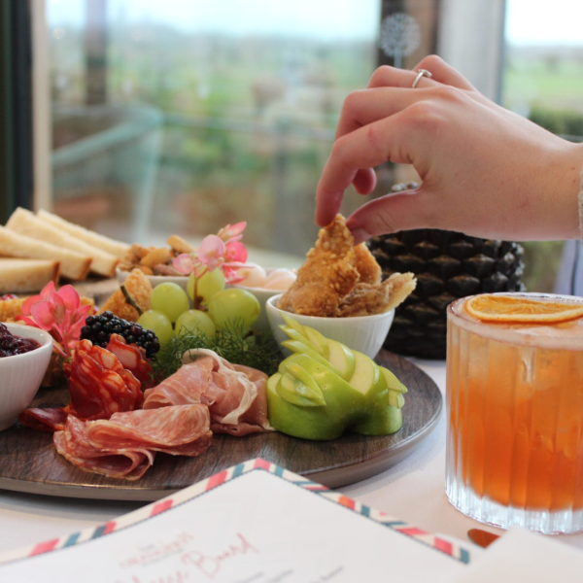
Query: Taking the salami slice near <154, 430> as the closer one, how much farther is the dill sprig near <222, 347>?
A: 4.9 in
B: 8.6 in
Result: A
Query: Looking at this photo, is the cured meat near <217, 393> farther from the camera than point <317, 291>?
A: No
B: Yes
Result: A
Query: what's the real distance the cured meat near <217, 393> to the white ceramic bowl near <337, 327>
A: 4.7 in
B: 9.9 in
C: 6.8 in
D: 3.2 in
Result: A
